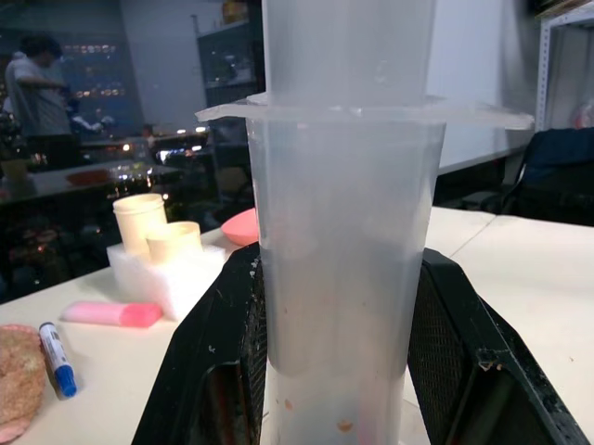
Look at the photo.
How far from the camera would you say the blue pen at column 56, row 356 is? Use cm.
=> 33.6 centimetres
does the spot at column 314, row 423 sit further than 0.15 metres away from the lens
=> nope
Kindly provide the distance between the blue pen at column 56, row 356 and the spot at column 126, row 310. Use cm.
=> 8.0 centimetres
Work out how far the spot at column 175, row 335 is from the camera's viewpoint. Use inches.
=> 2.6 inches
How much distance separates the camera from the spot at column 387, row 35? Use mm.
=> 62 millimetres
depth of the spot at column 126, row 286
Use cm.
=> 44.2 centimetres
